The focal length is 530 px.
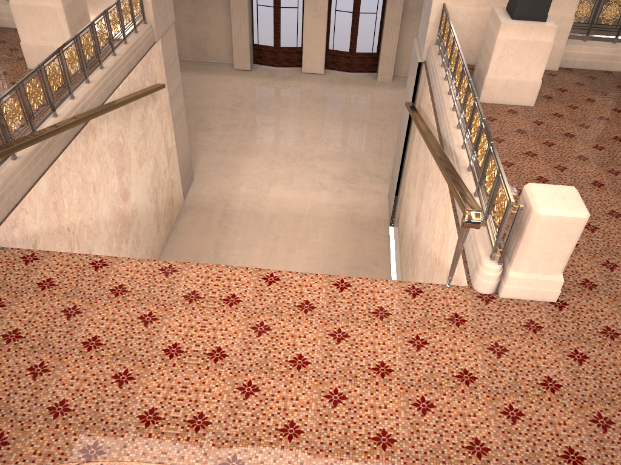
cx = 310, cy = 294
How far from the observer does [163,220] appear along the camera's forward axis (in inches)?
355

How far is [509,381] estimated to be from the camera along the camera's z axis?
3.61 meters

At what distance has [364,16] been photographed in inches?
554

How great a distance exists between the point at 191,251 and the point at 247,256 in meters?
0.95

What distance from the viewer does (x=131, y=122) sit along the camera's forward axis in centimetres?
729

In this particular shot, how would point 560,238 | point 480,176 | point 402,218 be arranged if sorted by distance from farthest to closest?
point 402,218
point 480,176
point 560,238

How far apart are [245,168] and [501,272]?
7.99 m

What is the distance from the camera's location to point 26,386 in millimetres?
3417

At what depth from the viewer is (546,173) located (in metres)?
5.64

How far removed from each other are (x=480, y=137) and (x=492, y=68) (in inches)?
92.9

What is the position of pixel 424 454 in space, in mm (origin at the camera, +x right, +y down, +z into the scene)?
(681, 959, 3185)

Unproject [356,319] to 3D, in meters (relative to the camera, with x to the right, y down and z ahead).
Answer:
(0.34, 0.20, 3.97)

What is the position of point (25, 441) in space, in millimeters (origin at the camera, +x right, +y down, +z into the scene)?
(-1673, 867, 3140)

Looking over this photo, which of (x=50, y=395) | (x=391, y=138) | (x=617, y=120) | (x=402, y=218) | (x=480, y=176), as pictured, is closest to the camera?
(x=50, y=395)

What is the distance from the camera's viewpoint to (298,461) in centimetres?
312

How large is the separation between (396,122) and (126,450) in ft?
38.0

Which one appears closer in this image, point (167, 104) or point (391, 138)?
point (167, 104)

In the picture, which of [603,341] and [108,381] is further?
[603,341]

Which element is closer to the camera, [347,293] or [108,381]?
[108,381]

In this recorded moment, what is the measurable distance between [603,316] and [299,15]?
13.0 m

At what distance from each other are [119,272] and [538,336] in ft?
10.7

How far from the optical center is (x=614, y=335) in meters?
3.96

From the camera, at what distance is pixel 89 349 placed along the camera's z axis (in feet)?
12.0
